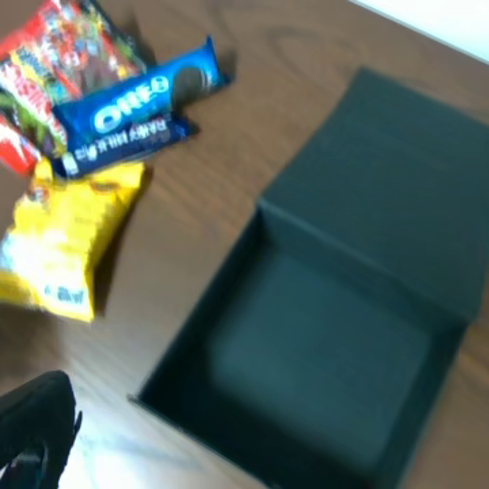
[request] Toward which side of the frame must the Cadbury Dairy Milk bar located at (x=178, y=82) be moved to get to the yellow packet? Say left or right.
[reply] left
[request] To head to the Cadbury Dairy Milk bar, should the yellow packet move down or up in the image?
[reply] up
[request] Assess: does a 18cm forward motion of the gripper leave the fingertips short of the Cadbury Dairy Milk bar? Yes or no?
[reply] yes
